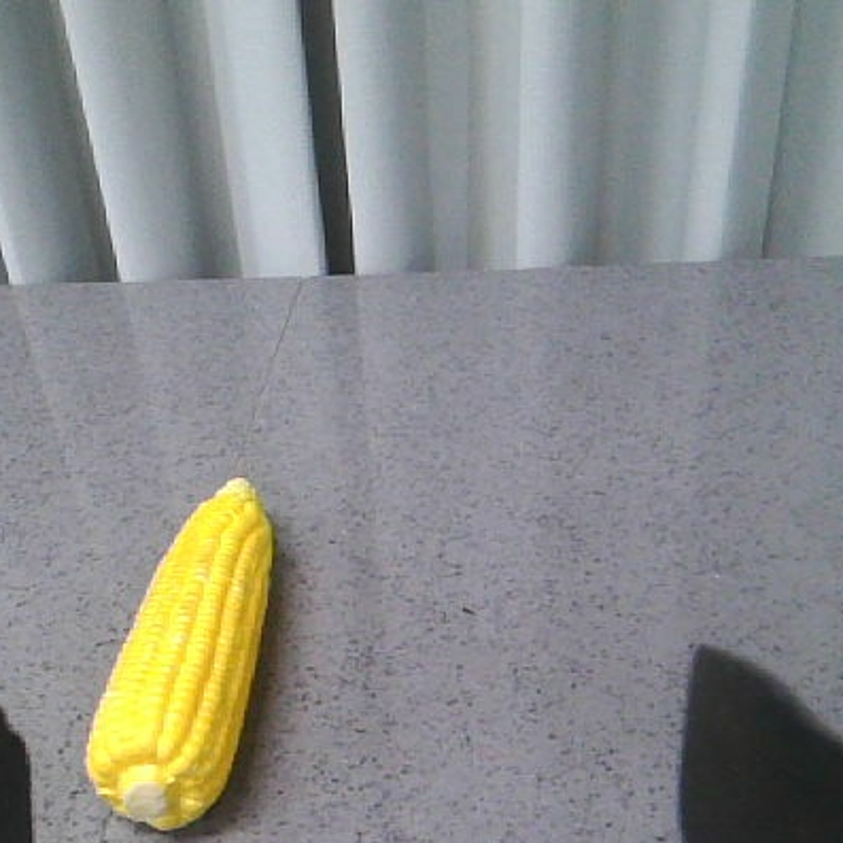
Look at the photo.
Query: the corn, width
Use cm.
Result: About 4.9 cm
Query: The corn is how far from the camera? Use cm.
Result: About 36.4 cm
